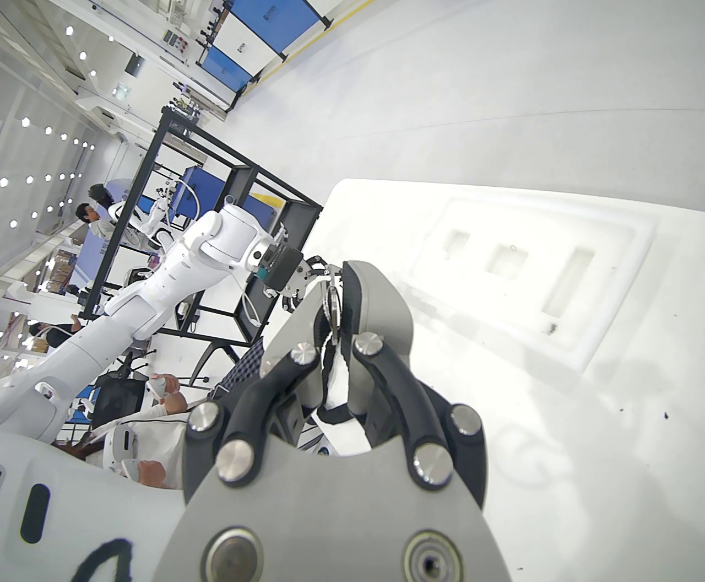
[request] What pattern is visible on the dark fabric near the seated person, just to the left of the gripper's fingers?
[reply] A checked pattern.
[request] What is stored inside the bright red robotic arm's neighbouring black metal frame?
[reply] The robotic arm beside the black metal frame is white, not red.
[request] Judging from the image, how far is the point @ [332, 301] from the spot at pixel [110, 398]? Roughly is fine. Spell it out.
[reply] three hundred one centimetres
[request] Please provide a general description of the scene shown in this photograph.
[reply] The photograph shows a robotic gripper in the foreground beside a white table, with a white robotic arm reaching in from the left. A shallow tray with recessed compartments rests on the table. In the background is a large indoor workspace with people, equipment and a pale floor.
